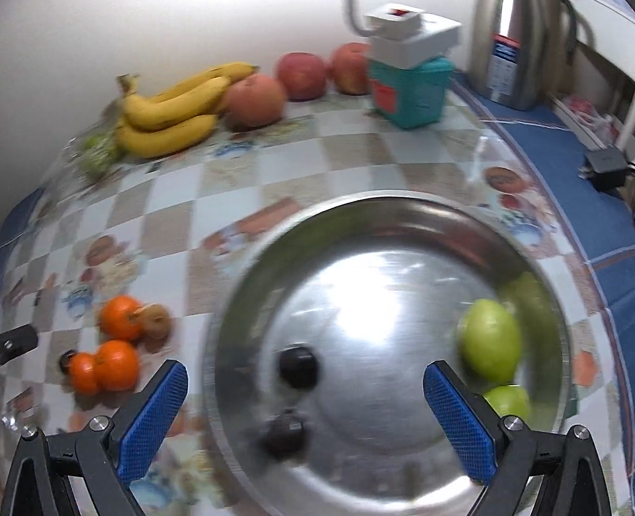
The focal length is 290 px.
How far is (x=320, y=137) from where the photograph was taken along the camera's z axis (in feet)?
0.967

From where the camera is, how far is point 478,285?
18.4 centimetres

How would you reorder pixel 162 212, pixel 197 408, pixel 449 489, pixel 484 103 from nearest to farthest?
pixel 449 489
pixel 197 408
pixel 162 212
pixel 484 103

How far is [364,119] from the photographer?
1.019ft

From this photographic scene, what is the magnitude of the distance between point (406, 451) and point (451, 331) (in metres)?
0.084

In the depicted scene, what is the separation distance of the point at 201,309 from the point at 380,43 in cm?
28.4

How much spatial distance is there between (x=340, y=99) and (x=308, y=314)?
30.2 centimetres

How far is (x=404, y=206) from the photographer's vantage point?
19.8cm

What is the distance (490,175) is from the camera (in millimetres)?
244

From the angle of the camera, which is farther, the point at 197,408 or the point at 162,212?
the point at 162,212

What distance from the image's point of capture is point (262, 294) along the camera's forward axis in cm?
18.6

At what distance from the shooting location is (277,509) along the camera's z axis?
0.102 metres

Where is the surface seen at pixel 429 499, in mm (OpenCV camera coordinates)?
(70, 141, 114)

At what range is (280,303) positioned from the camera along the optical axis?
193 mm

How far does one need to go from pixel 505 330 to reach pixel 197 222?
0.260 m

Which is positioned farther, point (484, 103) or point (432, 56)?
point (484, 103)

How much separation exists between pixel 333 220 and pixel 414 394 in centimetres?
12.9

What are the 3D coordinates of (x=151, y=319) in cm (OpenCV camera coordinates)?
(-12.1, 4.3, 18.0)

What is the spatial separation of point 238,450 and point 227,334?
0.071 metres

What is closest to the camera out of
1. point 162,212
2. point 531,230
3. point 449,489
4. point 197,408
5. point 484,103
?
point 449,489

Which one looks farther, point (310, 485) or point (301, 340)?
point (301, 340)

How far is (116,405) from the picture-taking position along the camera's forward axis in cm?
16.4

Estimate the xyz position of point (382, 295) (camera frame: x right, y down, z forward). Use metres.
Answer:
(0.045, 0.026, 0.193)
